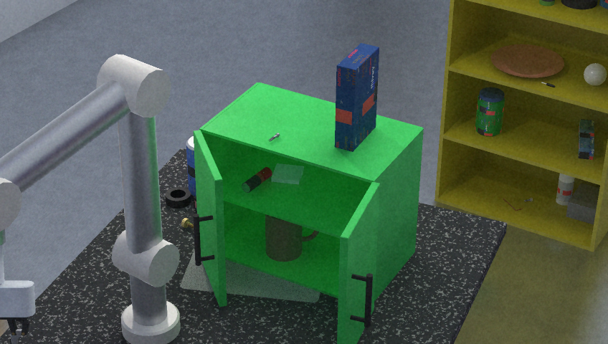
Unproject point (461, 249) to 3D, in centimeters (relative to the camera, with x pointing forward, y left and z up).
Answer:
(241.7, -31.1, -15.2)

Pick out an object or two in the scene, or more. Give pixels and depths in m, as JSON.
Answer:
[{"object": "tile", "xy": [287, 173], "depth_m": 2.363}, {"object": "box", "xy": [356, 97], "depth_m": 2.132}]

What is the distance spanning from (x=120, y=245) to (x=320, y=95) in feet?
9.370

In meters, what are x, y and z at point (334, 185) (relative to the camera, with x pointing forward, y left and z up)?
(2.342, -0.058, -0.027)

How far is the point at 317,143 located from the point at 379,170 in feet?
0.457

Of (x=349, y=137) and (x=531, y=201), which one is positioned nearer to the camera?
(x=349, y=137)

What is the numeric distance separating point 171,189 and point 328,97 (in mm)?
2376

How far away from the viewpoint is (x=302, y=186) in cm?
233.9

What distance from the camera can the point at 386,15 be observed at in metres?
5.526

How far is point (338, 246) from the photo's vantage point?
94.93 inches

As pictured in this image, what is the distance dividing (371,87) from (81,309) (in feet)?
2.195

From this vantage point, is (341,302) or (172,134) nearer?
(341,302)

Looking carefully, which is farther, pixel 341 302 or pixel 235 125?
pixel 235 125

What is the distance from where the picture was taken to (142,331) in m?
2.144

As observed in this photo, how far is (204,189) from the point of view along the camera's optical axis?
7.274 ft

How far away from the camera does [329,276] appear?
2327mm

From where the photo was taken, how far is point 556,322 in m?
3.707

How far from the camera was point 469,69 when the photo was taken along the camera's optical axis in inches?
155.86
